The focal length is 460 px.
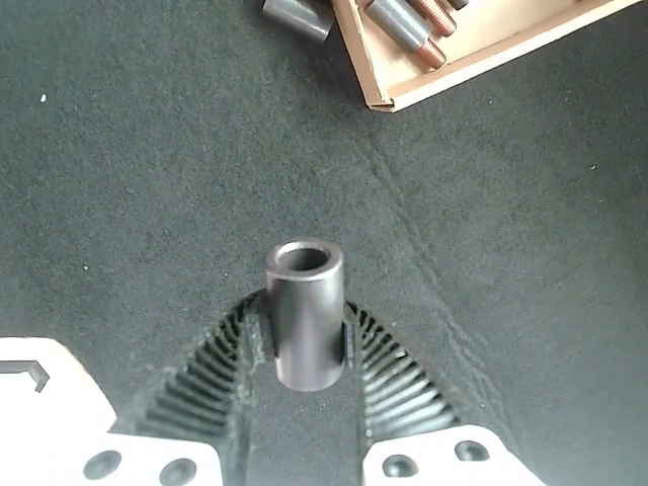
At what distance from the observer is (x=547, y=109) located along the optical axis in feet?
1.076

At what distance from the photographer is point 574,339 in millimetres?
380

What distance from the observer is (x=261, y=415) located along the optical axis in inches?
12.25

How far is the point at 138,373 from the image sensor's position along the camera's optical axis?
0.282m

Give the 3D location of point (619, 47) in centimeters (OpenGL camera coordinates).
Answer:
(21.8, 13.9, -33.5)

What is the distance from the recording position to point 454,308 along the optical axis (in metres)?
0.339

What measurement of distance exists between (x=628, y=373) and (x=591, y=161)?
200mm

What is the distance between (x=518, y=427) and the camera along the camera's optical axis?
381mm

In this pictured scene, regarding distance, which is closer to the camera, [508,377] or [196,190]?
[196,190]

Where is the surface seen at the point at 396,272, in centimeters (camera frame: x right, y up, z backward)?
(5.3, -2.5, -32.0)

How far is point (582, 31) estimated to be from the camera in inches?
12.74

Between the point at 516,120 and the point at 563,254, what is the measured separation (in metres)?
0.114

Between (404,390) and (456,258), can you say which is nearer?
(404,390)

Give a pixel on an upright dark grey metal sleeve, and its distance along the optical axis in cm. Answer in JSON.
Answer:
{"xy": [305, 294], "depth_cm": 11.2}

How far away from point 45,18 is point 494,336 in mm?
353

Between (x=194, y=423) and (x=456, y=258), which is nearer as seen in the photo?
(x=194, y=423)

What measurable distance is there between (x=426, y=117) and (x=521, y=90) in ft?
0.246

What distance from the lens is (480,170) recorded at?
12.69 inches
